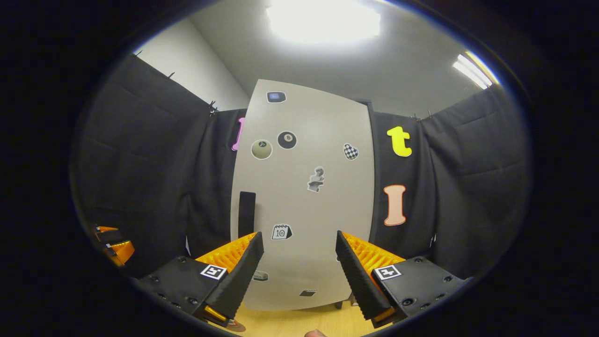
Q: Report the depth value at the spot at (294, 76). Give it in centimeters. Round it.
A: 186
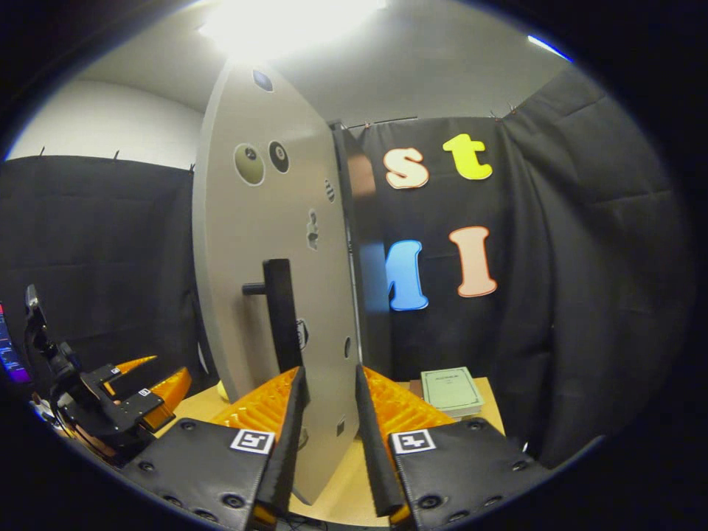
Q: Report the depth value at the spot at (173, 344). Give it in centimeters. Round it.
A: 82
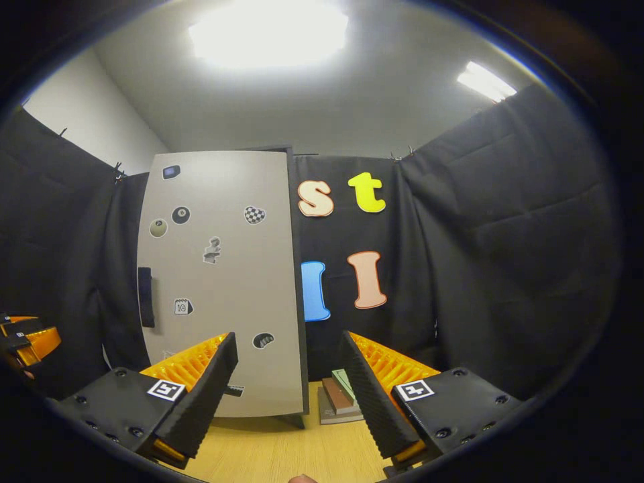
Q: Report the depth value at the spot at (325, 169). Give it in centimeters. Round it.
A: 111
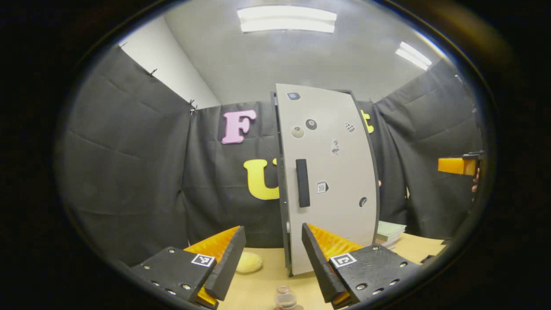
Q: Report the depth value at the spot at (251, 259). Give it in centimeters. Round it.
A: 54
